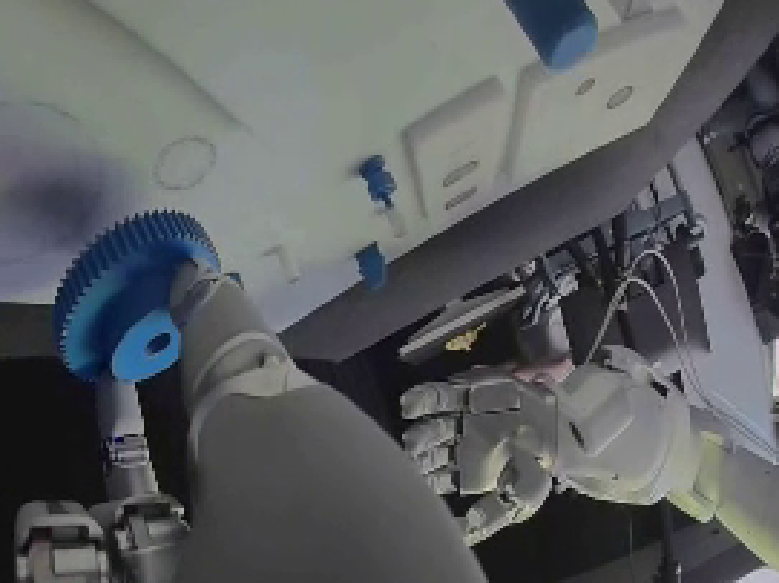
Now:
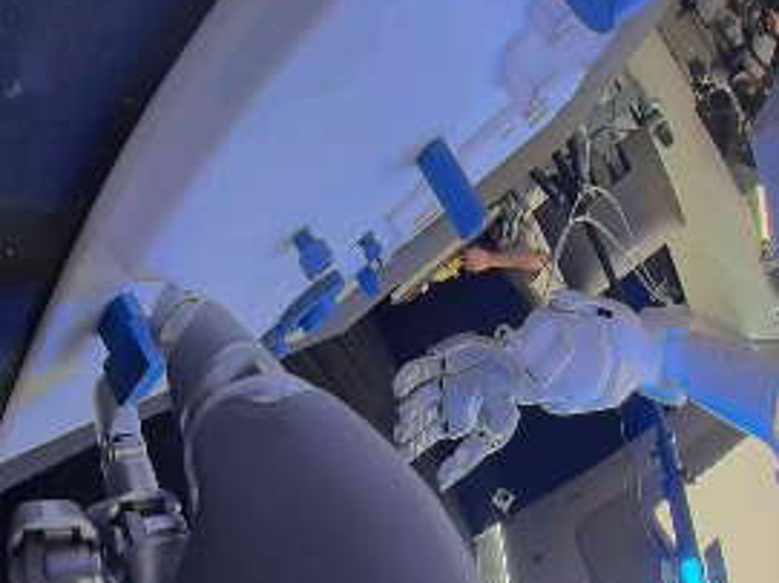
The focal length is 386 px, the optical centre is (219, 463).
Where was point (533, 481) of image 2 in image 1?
[508, 578]
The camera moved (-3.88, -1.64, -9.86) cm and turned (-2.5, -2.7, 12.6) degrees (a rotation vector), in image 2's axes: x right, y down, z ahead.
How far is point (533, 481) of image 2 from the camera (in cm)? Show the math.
Same point in image 1: (508, 578)
Lens distortion: too large to triangulate
Depth: about 219.4 cm
